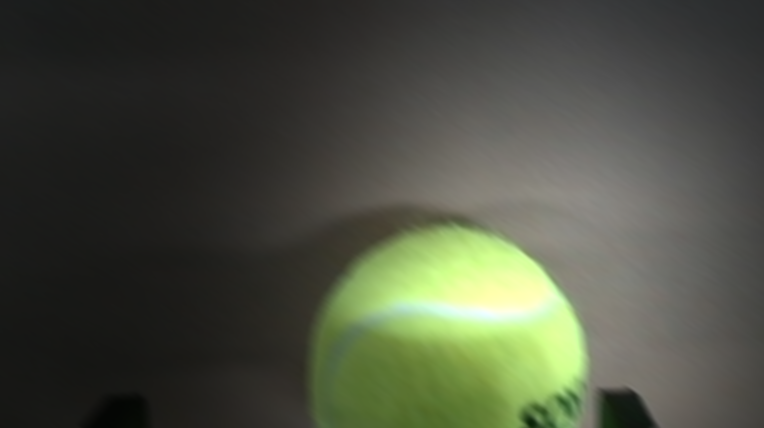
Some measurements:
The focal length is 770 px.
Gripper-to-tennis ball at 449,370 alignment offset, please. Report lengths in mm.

Right by 15 millimeters / up by 14 millimeters.

